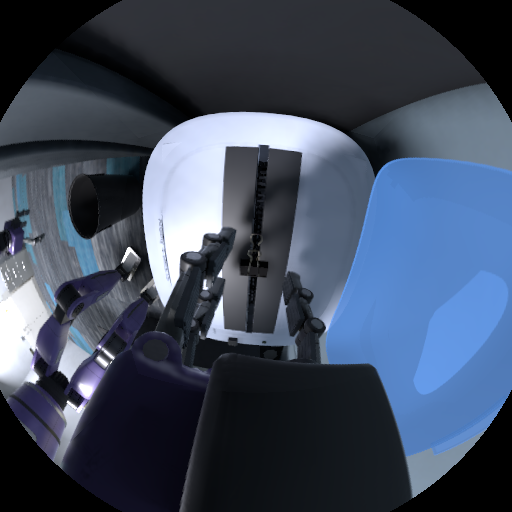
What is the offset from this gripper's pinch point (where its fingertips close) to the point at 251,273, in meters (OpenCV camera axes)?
(-0.005, -0.003, 0.051)

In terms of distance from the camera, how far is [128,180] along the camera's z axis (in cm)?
52.7

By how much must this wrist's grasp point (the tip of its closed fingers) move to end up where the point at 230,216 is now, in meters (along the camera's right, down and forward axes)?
(-0.027, -0.066, 0.029)

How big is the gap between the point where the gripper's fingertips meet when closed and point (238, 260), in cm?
5.7

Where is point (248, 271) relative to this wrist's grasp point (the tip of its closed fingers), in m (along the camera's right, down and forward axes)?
(-0.009, -0.006, 0.046)

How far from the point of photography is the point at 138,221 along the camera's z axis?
668 millimetres

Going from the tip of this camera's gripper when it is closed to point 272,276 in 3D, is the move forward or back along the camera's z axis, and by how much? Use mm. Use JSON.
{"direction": "forward", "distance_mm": 57}

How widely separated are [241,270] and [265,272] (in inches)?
1.09

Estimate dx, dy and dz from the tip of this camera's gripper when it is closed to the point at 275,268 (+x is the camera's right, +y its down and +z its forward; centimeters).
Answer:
(2.3, -0.9, 5.2)

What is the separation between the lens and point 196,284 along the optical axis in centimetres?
7.4

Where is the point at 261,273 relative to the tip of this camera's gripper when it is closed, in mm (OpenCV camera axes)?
(6, -4, 49)

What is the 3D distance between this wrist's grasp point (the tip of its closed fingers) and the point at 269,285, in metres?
0.066

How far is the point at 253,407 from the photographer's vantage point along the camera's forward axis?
0.015m

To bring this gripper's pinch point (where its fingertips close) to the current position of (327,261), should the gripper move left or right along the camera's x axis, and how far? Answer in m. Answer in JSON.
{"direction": "right", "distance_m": 0.087}

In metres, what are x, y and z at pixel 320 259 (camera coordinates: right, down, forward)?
(0.077, 0.004, 0.199)

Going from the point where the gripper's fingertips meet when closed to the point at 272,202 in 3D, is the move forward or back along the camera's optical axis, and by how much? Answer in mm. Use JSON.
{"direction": "forward", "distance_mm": 21}

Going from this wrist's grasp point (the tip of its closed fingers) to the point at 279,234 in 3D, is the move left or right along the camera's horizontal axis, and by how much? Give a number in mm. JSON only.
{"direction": "right", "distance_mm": 26}

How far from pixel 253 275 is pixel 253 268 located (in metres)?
0.015

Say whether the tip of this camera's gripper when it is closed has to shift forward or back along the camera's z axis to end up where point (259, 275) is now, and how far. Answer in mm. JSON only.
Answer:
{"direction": "forward", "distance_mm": 53}
